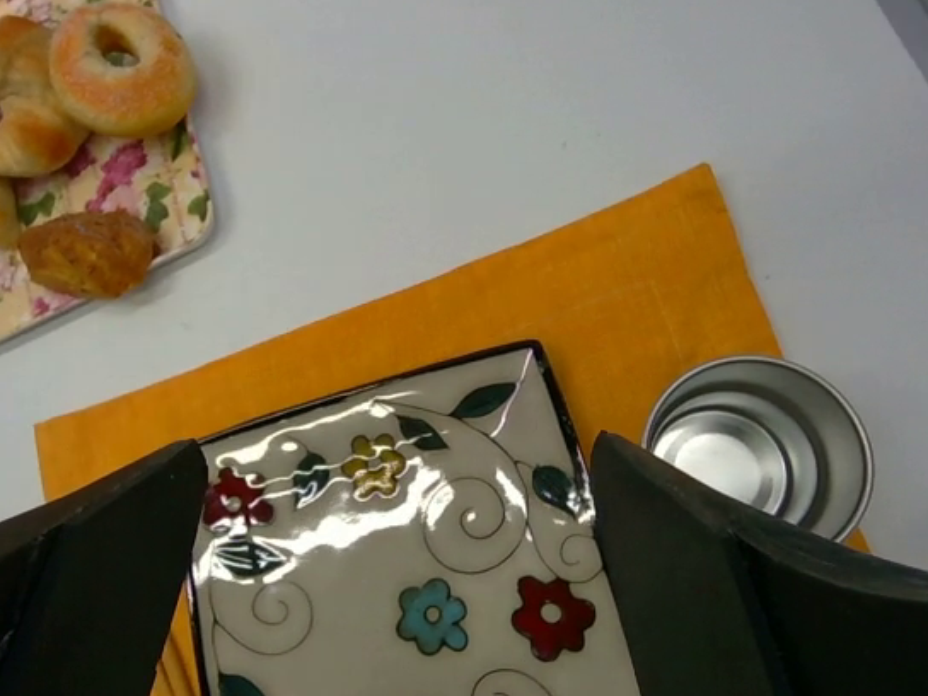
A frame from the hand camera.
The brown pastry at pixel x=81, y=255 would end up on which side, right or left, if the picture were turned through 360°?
Left.
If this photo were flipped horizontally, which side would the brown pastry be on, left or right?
Right.
